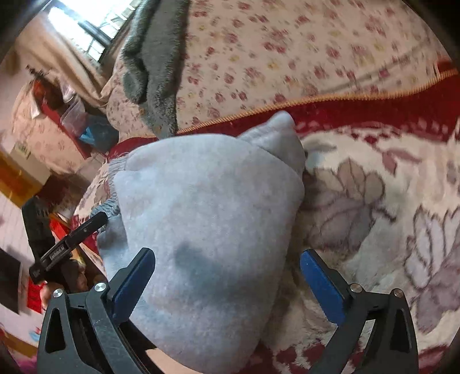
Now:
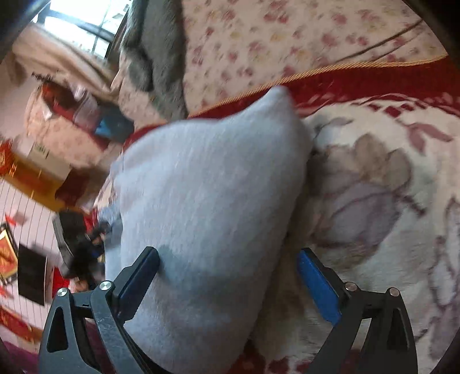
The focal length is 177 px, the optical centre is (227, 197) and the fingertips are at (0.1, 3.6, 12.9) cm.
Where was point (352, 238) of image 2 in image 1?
[338, 241]
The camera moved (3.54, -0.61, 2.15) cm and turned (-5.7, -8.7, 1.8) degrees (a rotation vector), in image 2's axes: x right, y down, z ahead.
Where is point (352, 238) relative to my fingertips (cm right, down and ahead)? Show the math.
Same point in image 1: (338, 241)
Lens distortion: noticeable, but triangulation still works here
Without the rotation = (338, 241) rotated by (5.7, 8.7, -1.8) degrees = (378, 222)
Disparity in x = 378 - 352 = 26 px
Pixels from centre = 378 - 227 = 151 px
Depth = (focal length * move right - pixels from centre * move ahead) / disparity = (177 * 3.54 - 151 * 2.15) / 26 = (626.58 - 324.65) / 26 = 301.93 / 26 = 11.6 cm
Right of the camera: about 10.3 cm
Down from the camera: about 3.3 cm
From the fingertips = (right, down, depth) - fingertips = (10.3, 3.3, 11.6) - (0.1, 3.6, 12.9) = (10.2, -0.3, -1.3) cm
If I closed now, would that point be between the fingertips? no
